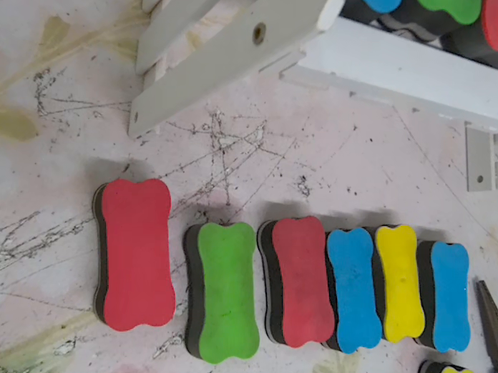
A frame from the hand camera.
**Question:** How far should the jaws open to grab the red eraser at pixel (134, 298)? Report lengths in cm. Just the number.
**Answer:** 3.4

**Question:** Say the depth of the red eraser at pixel (134, 298). Report lengths in cm. Just the number.
**Answer:** 24.2

